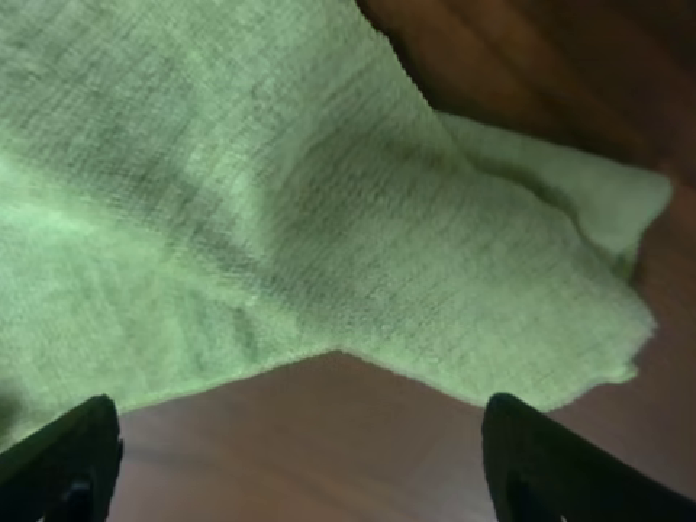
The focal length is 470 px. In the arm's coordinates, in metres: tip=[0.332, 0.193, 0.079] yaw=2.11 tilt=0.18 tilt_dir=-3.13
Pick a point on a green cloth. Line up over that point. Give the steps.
Green cloth: at (168, 202)
Going straight down, the gripper lands at: (275, 290)
Gap right in the picture ≈ -0.037 m
Gap up in the picture ≈ 0.034 m
Picture right, in the arm's axes = (cos(yaw), sin(yaw)) = (cos(2.11), sin(2.11)) = (-0.513, 0.858)
Picture up, in the arm's axes = (-sin(yaw), cos(yaw)) = (-0.858, -0.513)
Move = gap right × picture right + gap up × picture up = -0.037 × (-0.513, 0.858) + 0.034 × (-0.858, -0.513) = (-0.010, -0.049) m
Goal = tip + move = (0.332, 0.193) + (-0.010, -0.049) = (0.322, 0.144) m
Distance to move = √((-0.010)² + (-0.049)²) = 0.050 m
Lined up to begin with (within 0.02 m)? 0.050 ≥ 0.02, so no
